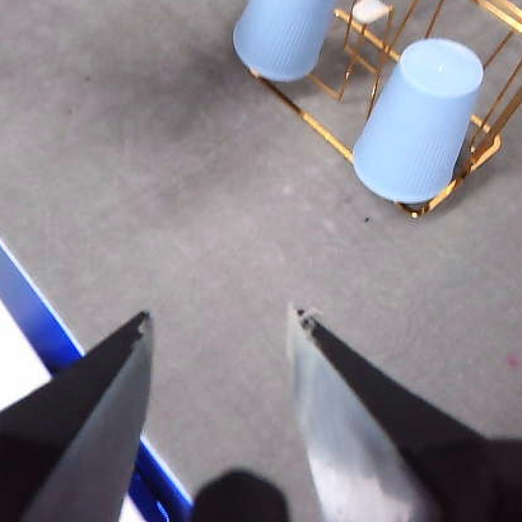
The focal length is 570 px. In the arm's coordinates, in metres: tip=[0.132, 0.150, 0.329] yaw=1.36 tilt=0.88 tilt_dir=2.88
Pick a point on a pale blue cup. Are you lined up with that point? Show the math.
Pale blue cup: pixel (285, 22)
Where the gripper would land if it went straight down: (198, 480)
Error right in the picture ≈ 0.055 m
Error up in the picture ≈ 0.318 m
Picture right, in the arm's axes = (cos(yaw), sin(yaw)) = (cos(1.36), sin(1.36)) = (0.209, 0.978)
Picture up, in the arm's axes = (-sin(yaw), cos(yaw)) = (-0.978, 0.209)
Move = error right · picture right + error up · picture up = 0.055 · (0.209, 0.978) + 0.318 · (-0.978, 0.209) = (-0.300, 0.120) m
New position = tip + move = (0.132, 0.150) + (-0.300, 0.120) = (-0.168, 0.270) m
Length of the move = √((-0.300)² + 0.120²) = 0.323 m
Lined up (within 0.02 m)? 0.323 ≥ 0.02, so no
